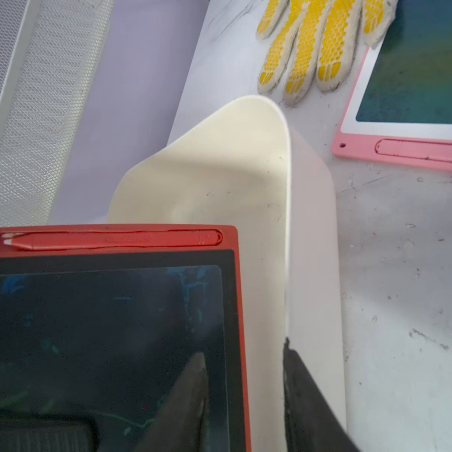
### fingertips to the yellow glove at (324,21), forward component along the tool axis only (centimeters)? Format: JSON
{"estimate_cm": 20.8}

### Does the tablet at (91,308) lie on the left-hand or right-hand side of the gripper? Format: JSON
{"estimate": "left"}

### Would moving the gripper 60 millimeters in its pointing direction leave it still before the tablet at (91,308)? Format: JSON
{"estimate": false}

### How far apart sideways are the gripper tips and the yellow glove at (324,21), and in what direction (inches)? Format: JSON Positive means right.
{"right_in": 2.8}

